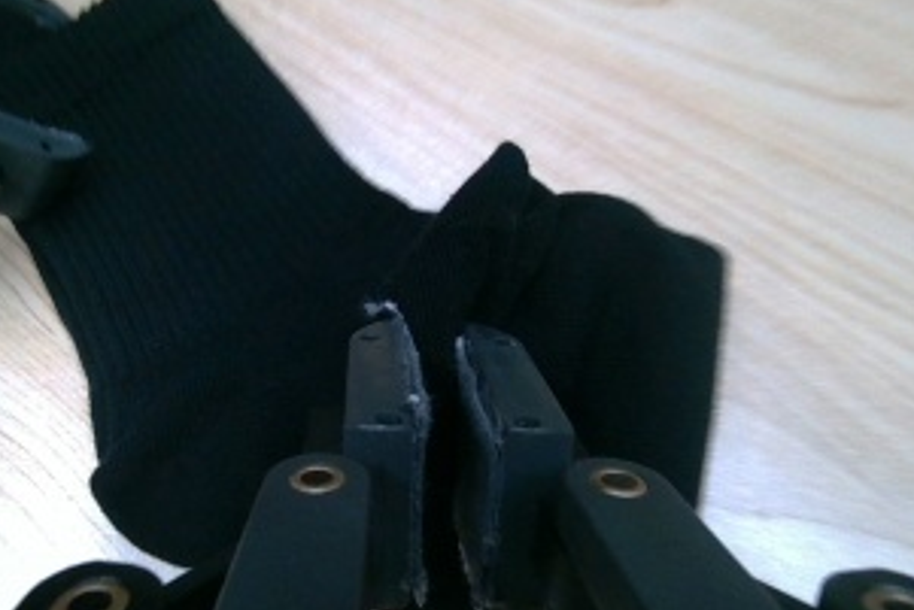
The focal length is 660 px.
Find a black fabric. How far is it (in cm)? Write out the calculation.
Position in the image: (217, 250)
Endpoints: (53, 291), (643, 212)
Size in the image = sqrt((643 - 53)**2 + (291 - 212)**2) = 595 px
Physical size ~ 14.1 cm
Distance = focal length * physical size / size in the image = 660 * 14.1 / 595 = 15.6 cm
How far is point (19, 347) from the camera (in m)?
0.157
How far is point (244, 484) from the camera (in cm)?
12.5
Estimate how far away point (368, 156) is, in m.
0.172
